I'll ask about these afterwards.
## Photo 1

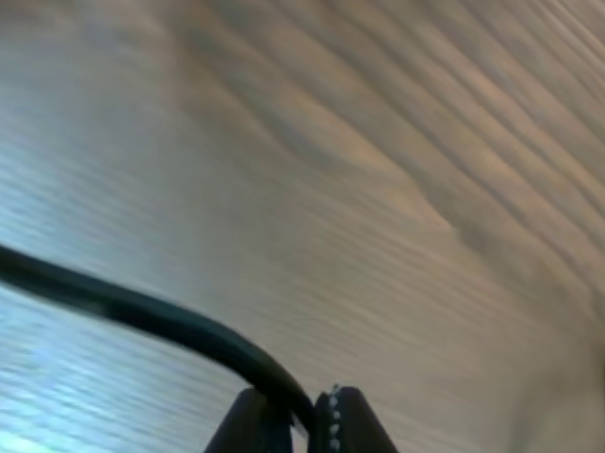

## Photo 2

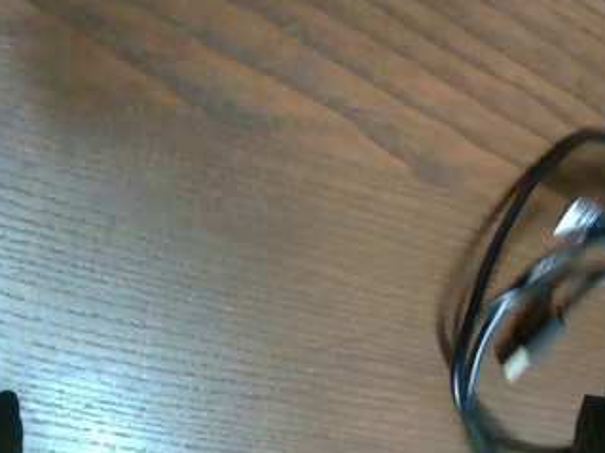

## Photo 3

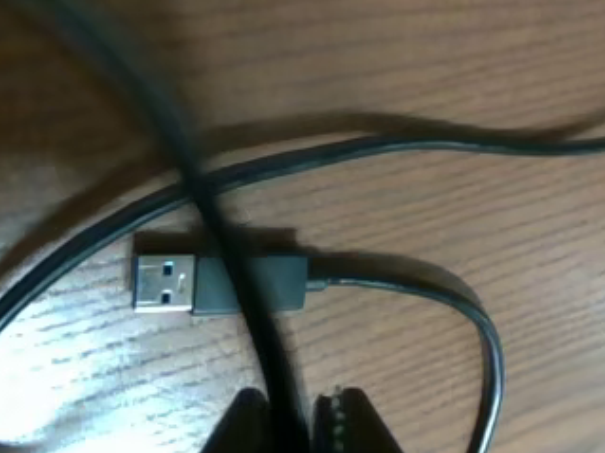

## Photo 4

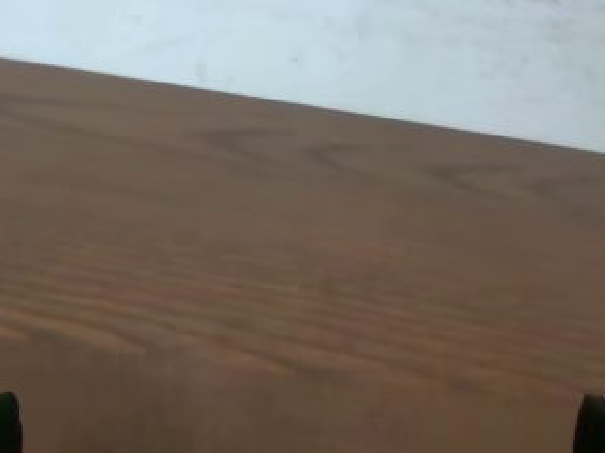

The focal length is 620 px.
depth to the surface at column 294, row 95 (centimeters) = 60
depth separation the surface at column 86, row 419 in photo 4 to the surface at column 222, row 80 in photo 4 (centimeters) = 31
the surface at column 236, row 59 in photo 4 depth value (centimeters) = 58
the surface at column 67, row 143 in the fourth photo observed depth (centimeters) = 48
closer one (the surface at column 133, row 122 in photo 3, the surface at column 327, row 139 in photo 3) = surface at column 133, row 122 in photo 3
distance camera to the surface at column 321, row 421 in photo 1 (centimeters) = 9
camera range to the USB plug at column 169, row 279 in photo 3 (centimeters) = 14
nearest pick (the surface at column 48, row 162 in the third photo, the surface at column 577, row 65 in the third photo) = surface at column 48, row 162 in the third photo
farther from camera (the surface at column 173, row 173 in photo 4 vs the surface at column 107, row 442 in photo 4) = surface at column 173, row 173 in photo 4
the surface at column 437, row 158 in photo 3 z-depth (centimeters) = 16
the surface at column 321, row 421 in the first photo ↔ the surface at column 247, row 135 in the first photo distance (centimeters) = 14
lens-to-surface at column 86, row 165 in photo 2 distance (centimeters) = 20
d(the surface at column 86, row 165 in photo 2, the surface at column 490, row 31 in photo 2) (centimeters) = 15
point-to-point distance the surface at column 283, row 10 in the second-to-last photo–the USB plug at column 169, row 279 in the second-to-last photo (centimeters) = 6
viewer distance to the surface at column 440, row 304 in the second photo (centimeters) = 26
